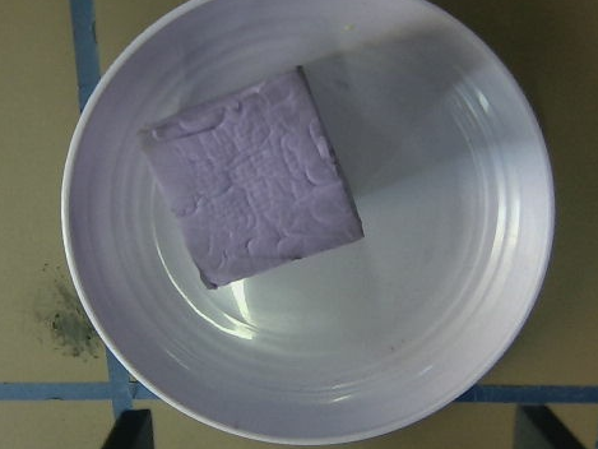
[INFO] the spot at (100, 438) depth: 0.304 metres
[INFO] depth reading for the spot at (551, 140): 0.255 metres
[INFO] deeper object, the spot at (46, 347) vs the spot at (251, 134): the spot at (46, 347)
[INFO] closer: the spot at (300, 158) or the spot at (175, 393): the spot at (300, 158)
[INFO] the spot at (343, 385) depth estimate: 0.281 metres
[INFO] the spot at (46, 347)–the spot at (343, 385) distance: 0.146 metres
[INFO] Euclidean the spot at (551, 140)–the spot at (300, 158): 0.125 metres
